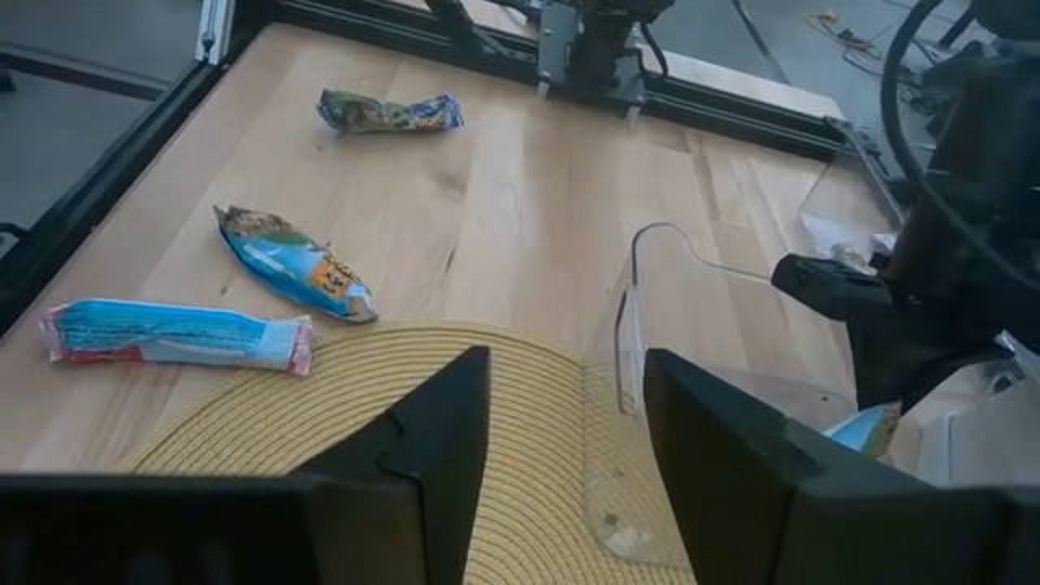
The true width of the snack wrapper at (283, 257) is 4 centimeters.
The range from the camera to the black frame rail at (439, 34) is 57 centimeters.
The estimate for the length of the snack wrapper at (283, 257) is 13 centimeters.
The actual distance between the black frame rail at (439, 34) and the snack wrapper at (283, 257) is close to 36 centimeters.
